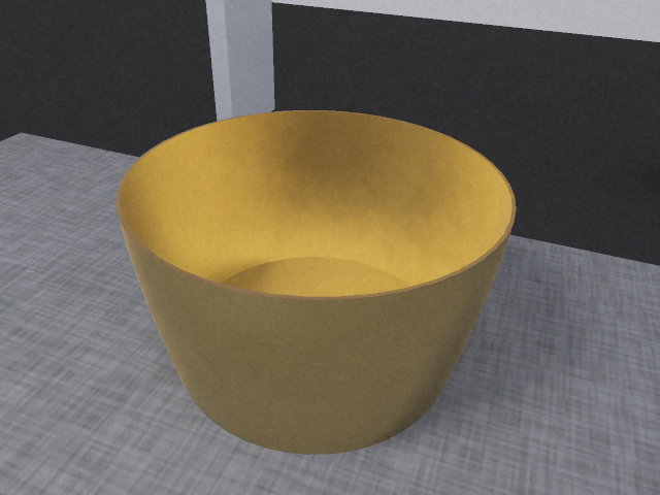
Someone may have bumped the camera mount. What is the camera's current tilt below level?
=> 34°
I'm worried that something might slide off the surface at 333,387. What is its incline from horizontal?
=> 82°
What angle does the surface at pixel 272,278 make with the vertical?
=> 90°
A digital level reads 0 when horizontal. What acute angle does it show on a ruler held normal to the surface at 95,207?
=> 90°
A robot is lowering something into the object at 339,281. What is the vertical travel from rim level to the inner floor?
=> 102 mm
